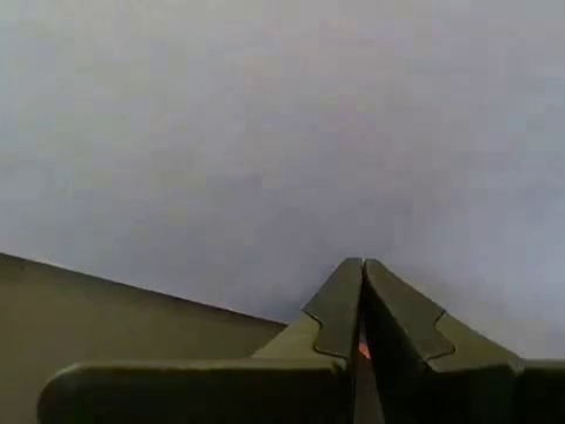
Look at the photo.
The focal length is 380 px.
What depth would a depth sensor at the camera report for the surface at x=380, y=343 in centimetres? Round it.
About 8 cm.

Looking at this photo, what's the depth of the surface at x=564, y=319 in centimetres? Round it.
About 10 cm.

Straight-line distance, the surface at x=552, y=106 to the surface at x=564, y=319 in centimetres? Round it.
About 7 cm.

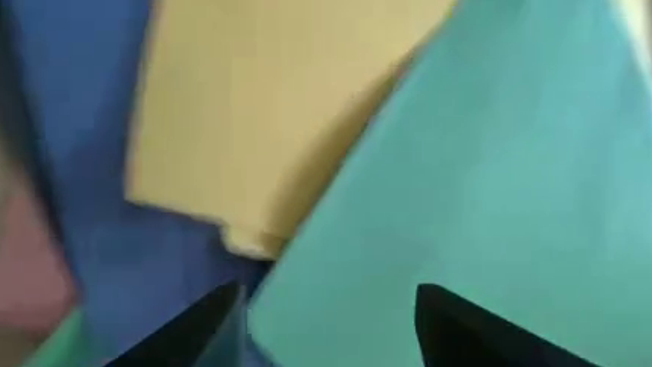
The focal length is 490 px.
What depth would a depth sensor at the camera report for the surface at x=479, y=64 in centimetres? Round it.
About 22 cm.

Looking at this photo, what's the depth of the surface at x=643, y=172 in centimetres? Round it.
About 31 cm.

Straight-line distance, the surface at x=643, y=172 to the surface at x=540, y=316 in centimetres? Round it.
About 15 cm.

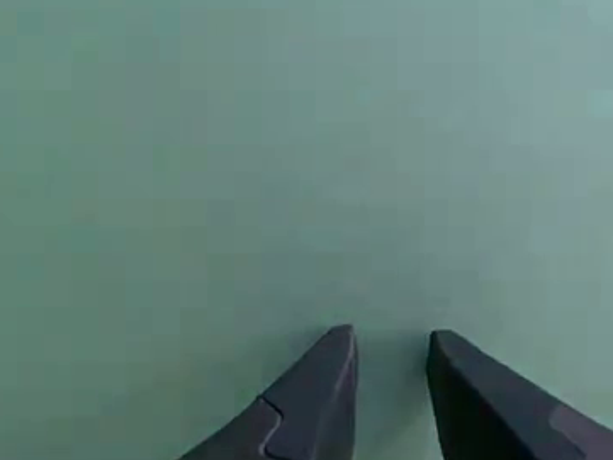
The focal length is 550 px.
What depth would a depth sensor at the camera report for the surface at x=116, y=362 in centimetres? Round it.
About 11 cm.

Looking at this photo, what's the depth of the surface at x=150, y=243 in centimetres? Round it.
About 11 cm.

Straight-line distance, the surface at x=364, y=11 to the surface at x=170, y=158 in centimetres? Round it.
About 5 cm.

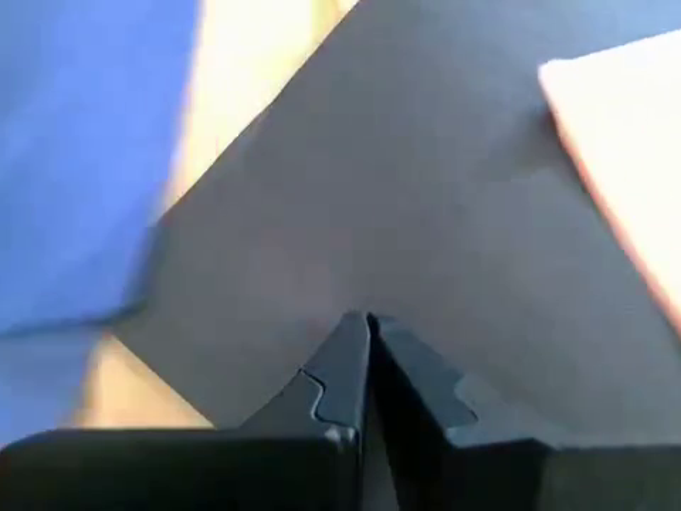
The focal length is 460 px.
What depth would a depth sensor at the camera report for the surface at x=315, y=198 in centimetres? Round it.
About 12 cm.

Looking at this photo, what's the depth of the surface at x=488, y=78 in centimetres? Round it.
About 13 cm.

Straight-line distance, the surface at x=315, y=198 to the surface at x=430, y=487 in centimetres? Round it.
About 8 cm.

